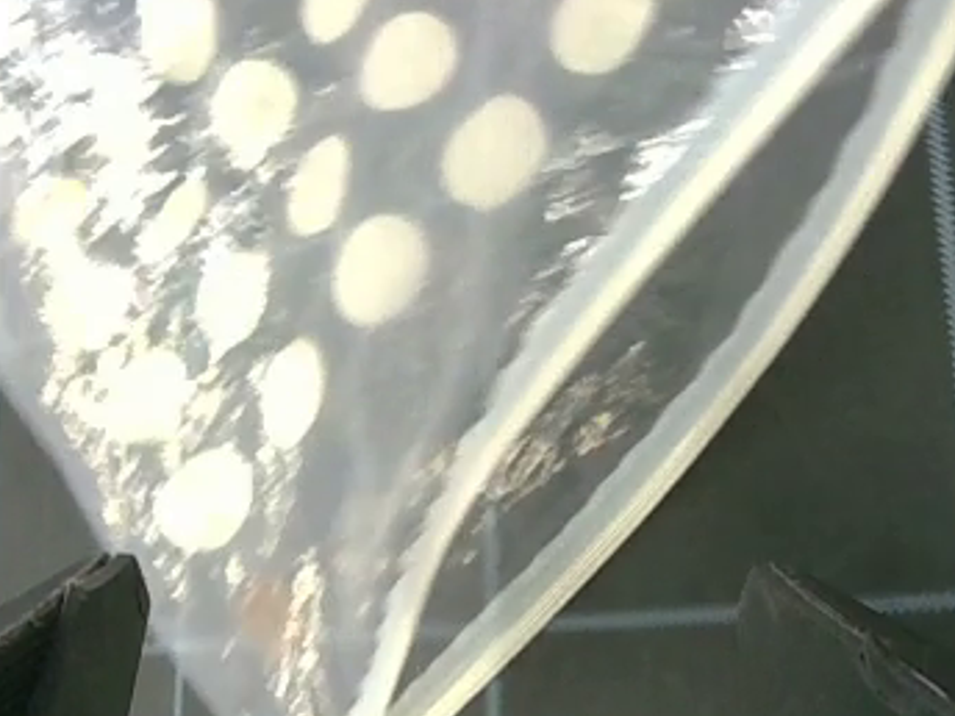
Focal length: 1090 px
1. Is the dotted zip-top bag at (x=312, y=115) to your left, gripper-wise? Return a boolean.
True
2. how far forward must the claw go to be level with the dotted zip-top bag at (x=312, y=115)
18.4 centimetres.
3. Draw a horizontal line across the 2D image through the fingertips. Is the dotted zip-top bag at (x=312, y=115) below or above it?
Above.
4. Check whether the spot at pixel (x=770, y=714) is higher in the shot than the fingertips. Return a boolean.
False.
